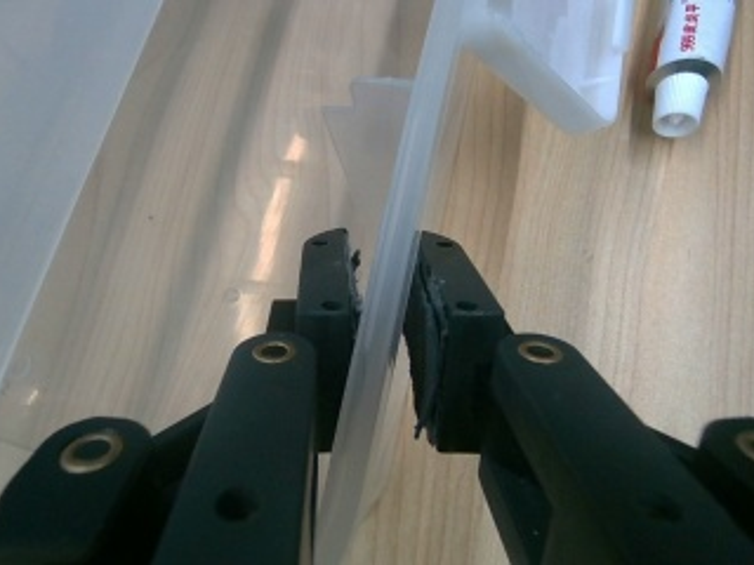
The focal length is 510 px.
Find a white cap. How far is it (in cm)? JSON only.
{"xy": [679, 97], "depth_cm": 16.4}
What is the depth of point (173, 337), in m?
0.189
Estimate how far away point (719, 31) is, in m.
0.166
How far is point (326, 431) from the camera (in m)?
0.085
